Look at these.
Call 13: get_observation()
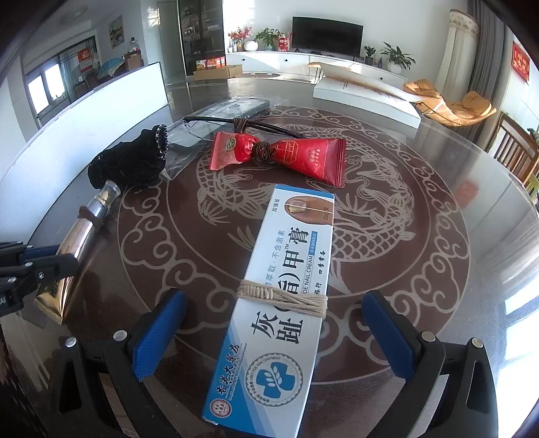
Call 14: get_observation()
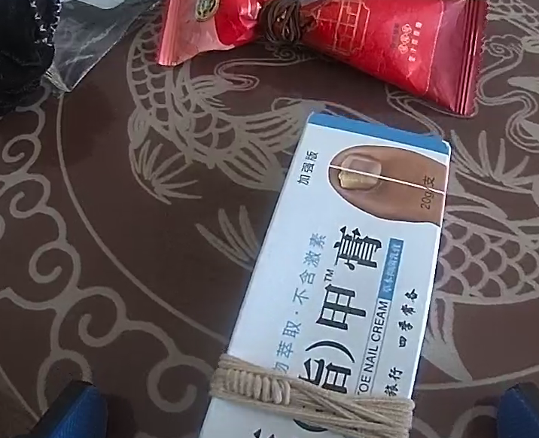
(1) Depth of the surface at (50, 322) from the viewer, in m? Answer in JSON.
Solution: {"value_m": 0.136}
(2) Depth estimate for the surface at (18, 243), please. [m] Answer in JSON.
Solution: {"value_m": 0.151}
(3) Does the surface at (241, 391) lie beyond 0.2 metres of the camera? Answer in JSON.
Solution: {"value": false}
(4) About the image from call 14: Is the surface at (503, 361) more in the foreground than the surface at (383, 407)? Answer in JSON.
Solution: {"value": false}
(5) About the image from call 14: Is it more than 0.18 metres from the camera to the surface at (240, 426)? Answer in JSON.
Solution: {"value": false}
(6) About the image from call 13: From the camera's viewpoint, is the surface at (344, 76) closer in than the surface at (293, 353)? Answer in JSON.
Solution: {"value": false}
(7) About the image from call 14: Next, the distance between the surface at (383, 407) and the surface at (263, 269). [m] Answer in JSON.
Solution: {"value_m": 0.043}
